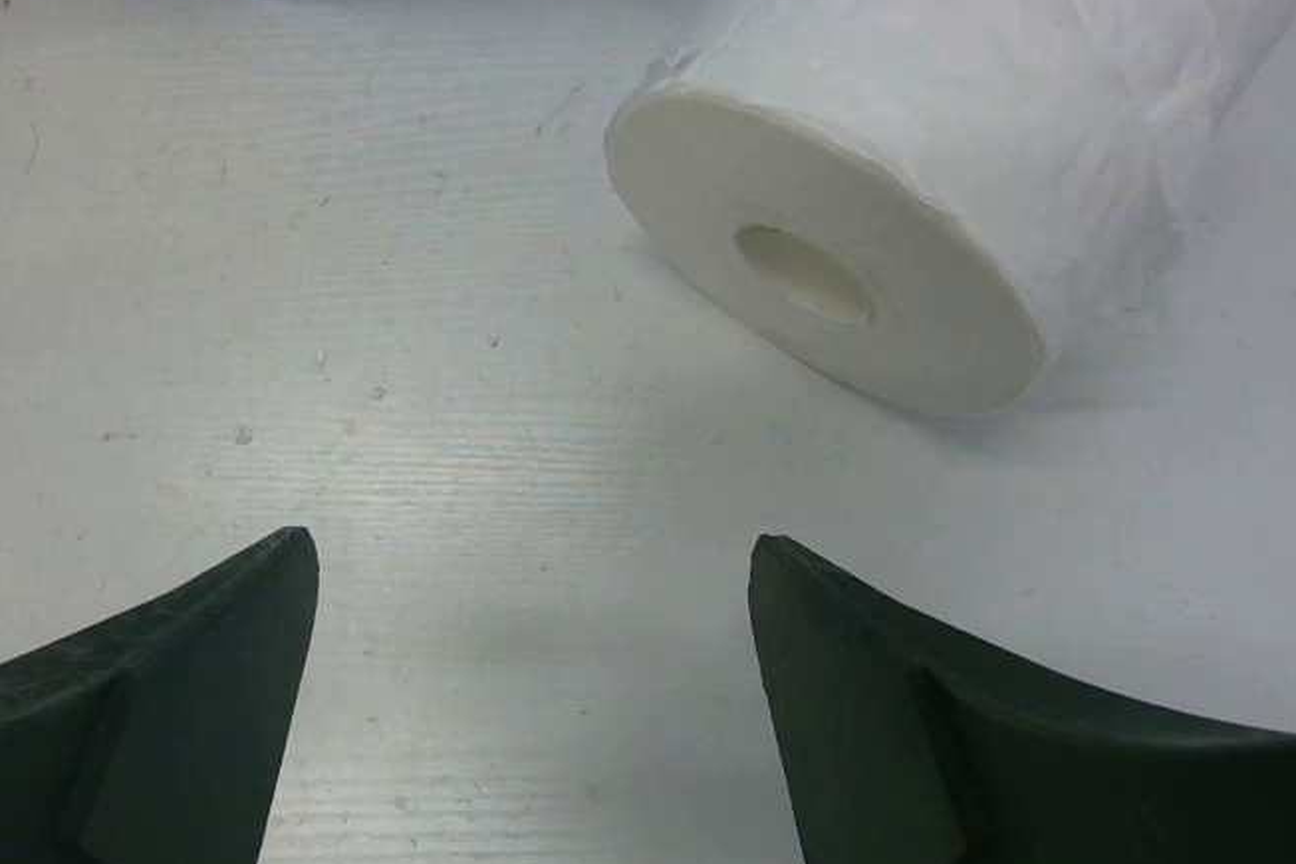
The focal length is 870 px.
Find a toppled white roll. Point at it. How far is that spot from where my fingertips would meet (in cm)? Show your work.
Where the fingertips would meet: at (530, 549), depth ≈ 14.9 cm
Toppled white roll: at (907, 145), depth ≈ 14.4 cm
Forward = object depth - fingertip depth = 14.4 - 14.9 = -0.5 cm
Right of the fingertips ≈ 6.3 cm
Down from the fingertips ≈ -6.8 cm
Total distance = √(forward² + right² + down²) = √((-0.5)² + 6.3² + (-6.8)²) = 9.3 cm
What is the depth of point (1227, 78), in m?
0.161
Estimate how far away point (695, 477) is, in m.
0.246
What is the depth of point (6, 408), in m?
0.269
